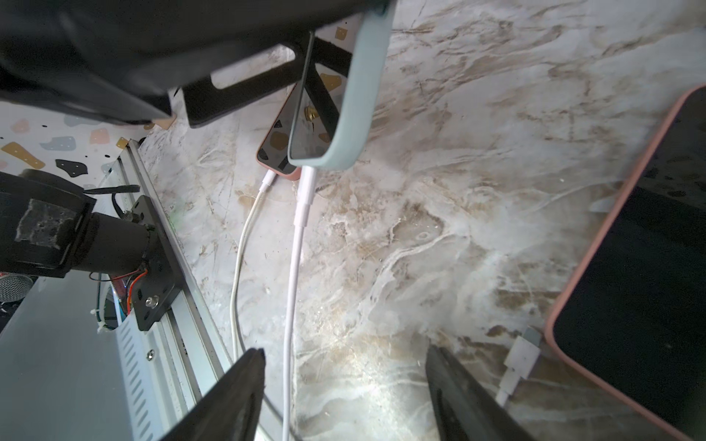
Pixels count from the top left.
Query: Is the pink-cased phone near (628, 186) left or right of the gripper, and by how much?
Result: 0.140 metres right.
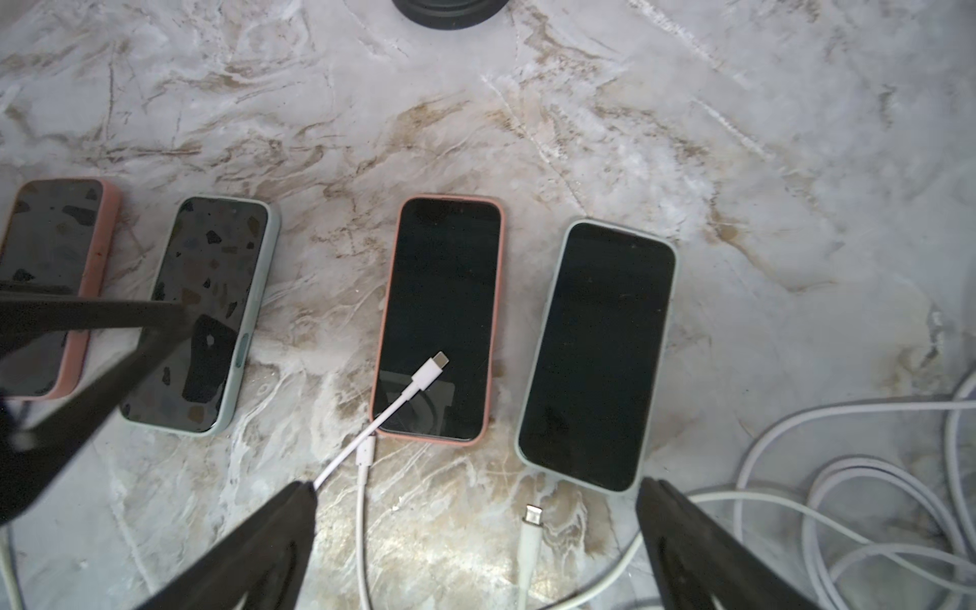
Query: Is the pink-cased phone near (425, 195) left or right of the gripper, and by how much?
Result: 0.040 metres left.
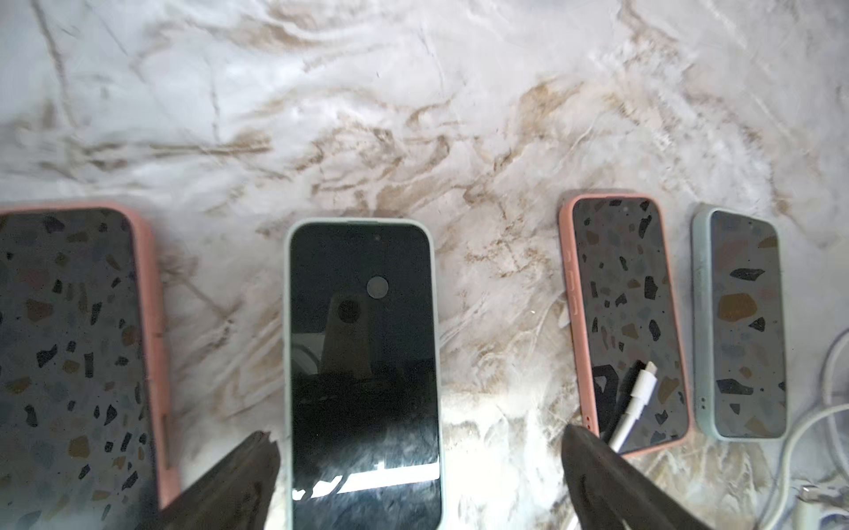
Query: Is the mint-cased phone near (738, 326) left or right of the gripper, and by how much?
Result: 0.221 metres right.
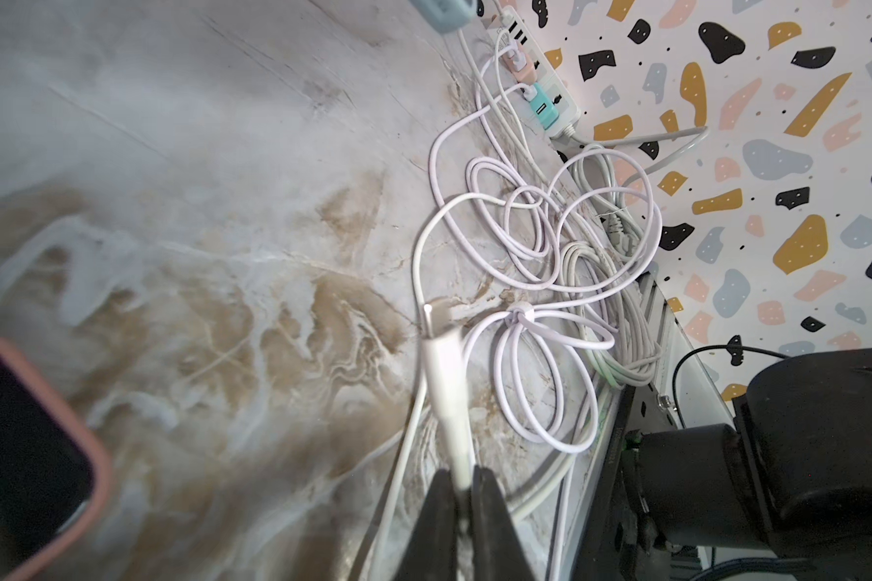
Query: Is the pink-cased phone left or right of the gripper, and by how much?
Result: 0.084 metres left.
